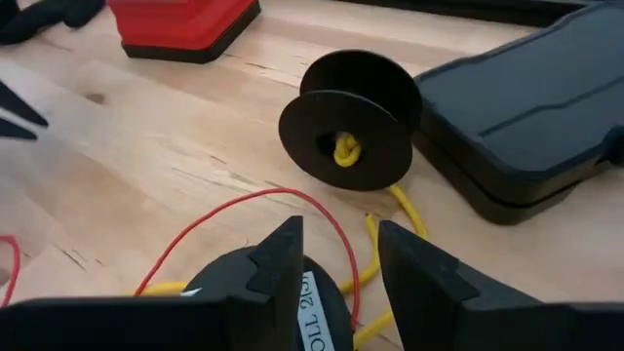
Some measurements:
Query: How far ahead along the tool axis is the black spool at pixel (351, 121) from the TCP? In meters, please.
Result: 0.046 meters.
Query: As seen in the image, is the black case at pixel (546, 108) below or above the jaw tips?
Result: Above.
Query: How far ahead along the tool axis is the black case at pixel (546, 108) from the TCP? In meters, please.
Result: 0.052 meters.
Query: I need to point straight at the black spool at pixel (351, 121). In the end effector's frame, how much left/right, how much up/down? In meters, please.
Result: Right by 0.006 meters; up by 0.029 meters.
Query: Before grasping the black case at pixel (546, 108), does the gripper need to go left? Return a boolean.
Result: False
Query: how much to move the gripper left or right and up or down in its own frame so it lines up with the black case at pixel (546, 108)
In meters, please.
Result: Right by 0.098 meters; up by 0.034 meters.
